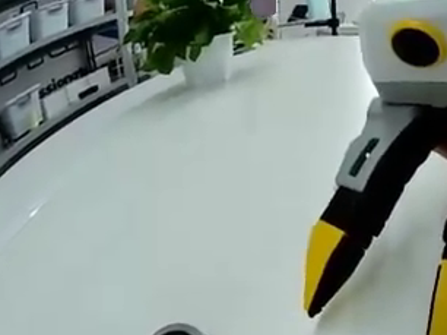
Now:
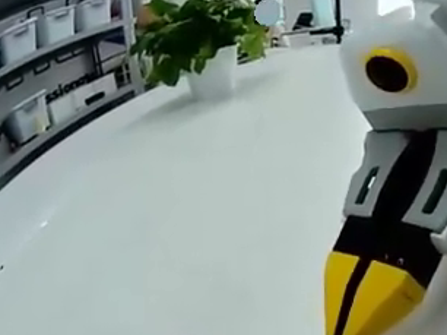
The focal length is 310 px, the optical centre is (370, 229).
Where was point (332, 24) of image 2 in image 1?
[327, 16]
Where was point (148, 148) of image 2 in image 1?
[141, 136]
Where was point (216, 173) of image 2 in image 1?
[211, 160]
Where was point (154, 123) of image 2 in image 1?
[147, 112]
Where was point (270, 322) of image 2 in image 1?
[267, 311]
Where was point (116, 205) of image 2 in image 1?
[107, 192]
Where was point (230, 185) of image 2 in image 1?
[224, 171]
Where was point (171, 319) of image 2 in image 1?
[163, 308]
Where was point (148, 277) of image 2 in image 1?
[139, 264]
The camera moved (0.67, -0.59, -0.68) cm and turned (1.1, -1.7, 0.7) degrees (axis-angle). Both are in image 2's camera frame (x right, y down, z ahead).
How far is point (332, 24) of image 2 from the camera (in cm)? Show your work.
Same point in image 1: (327, 16)
Lens distortion: too large to triangulate
Depth by eye ≈ 172.6 cm
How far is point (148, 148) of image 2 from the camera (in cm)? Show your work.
Same point in image 1: (141, 136)
Lens distortion: too large to triangulate
Depth by eye ≈ 43.1 cm
